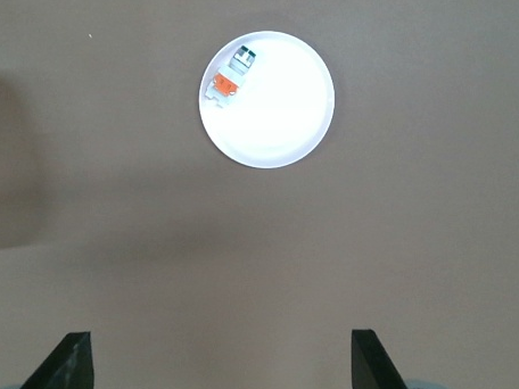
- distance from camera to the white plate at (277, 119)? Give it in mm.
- The depth is 614 mm.
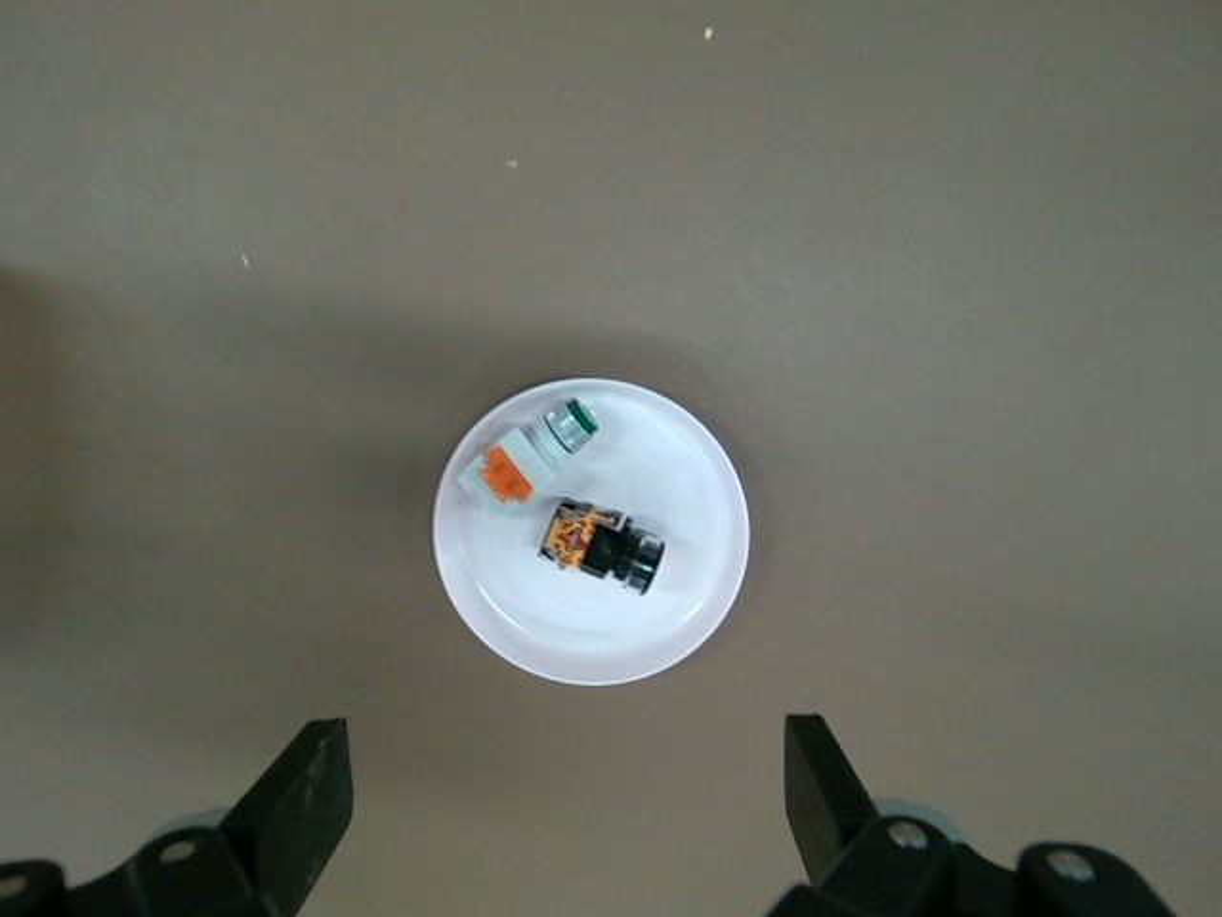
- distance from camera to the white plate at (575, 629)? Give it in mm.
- The depth is 456 mm.
